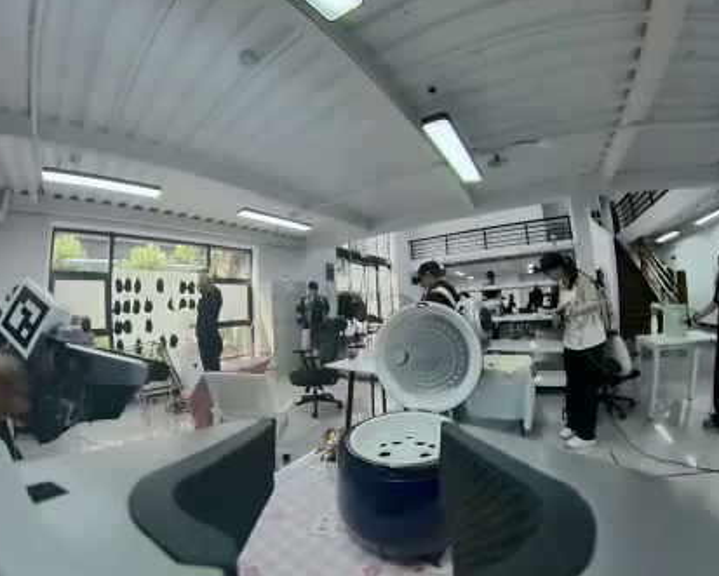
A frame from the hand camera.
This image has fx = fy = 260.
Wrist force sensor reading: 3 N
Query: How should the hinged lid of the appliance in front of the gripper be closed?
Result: Press it down gently until it shuts.
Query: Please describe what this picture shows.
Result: A wide-angle view from a gripper shows an open appliance with a dark blue body on a patterned tablecloth, in a bright, spacious workshop where several people are standing.
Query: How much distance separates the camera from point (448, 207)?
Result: Close to 3.93 m.
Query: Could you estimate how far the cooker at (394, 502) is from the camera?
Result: Close to 0.34 m.
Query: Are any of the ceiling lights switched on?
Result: Yes, several are lit.
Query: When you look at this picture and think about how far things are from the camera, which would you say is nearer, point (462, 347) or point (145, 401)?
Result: Point (462, 347) is nearer the lens.
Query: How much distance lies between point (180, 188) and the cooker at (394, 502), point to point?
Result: Estimated: 3.93 m.
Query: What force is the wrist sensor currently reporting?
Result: 3 N
